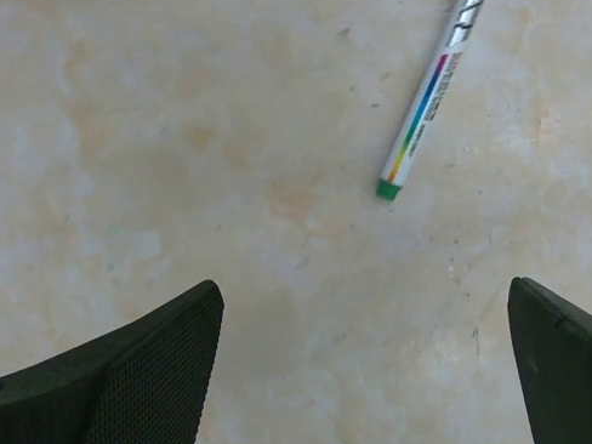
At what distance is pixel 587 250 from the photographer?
0.22 metres

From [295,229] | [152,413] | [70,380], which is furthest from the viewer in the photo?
[295,229]

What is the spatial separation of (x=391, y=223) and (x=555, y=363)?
13.0cm

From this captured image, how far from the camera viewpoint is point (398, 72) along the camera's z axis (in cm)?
21.7

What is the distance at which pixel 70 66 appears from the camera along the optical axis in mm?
236

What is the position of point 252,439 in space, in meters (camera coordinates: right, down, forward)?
(-0.020, 0.106, 0.259)

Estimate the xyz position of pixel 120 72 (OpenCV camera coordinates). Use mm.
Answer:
(-73, -64, 234)

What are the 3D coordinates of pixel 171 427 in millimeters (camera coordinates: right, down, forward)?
(-25, 43, 113)

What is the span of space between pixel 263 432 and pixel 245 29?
0.609ft

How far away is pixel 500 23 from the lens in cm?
20.7

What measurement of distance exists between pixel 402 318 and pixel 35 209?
0.17 metres

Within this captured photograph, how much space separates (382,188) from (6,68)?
0.553 ft

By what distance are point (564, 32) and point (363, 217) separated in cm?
11.5

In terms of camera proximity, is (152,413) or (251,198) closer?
(152,413)

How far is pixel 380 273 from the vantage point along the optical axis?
23.4 centimetres

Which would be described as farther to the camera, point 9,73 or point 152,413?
point 9,73

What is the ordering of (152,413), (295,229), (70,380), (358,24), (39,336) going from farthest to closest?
(39,336), (295,229), (358,24), (152,413), (70,380)

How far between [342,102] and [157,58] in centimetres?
8.0

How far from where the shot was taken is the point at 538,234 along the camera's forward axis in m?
0.22

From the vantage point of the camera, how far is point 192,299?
0.13 meters

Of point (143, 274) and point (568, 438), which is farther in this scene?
point (143, 274)

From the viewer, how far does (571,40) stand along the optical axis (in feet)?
0.67

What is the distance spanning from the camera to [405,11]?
0.21m
